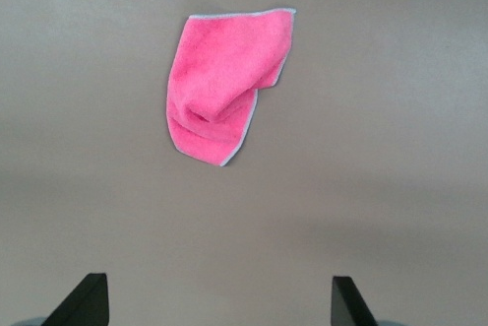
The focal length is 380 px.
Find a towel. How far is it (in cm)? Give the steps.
Position in the image: (231, 55)
Endpoints: (198, 158), (244, 14)
Size in the image = sqrt((244 - 198)^2 + (158 - 14)^2) = 151 px
Real size: about 22.0 cm
Depth = focal length * real size / size in the image = 380 * 22.0 / 151 = 55.4 cm
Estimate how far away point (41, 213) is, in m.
0.586
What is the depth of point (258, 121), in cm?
56.8
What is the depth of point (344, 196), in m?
0.586
